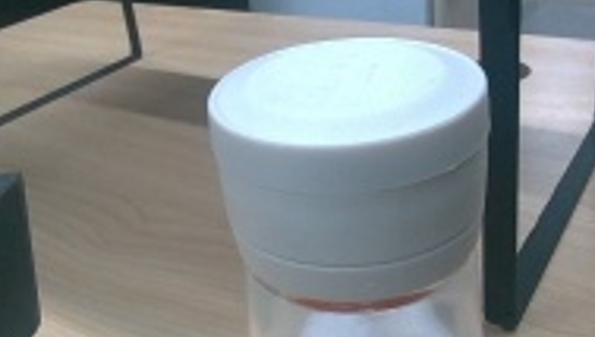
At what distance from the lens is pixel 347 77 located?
14.1 centimetres

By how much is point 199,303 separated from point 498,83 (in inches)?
6.50

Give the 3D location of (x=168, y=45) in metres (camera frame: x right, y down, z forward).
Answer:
(-0.123, -0.117, 0.648)

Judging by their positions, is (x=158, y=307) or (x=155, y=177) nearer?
(x=158, y=307)

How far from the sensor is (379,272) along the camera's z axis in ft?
0.432

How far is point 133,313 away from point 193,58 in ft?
1.132

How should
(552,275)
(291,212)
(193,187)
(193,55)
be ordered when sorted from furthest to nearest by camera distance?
(193,55)
(193,187)
(552,275)
(291,212)

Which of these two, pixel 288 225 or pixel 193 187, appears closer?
pixel 288 225

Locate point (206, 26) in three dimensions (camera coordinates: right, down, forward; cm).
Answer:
(-9.3, -14.4, 69.3)

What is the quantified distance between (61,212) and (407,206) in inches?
11.98

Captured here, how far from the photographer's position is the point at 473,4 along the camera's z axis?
1.647 meters

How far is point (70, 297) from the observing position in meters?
0.317

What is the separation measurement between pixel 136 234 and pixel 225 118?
24.5 centimetres

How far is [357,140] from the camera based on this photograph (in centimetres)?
11.9

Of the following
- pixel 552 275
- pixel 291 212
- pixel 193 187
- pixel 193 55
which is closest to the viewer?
pixel 291 212

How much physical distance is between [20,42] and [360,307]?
2.214ft

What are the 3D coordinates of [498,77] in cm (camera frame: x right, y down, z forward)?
(6.4, -2.9, 21.8)

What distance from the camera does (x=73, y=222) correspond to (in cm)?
37.7

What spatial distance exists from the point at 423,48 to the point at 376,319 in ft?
0.194

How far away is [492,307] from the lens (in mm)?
267

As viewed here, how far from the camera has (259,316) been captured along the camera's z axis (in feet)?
0.504

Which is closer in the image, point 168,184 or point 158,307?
point 158,307

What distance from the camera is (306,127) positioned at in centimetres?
12.4
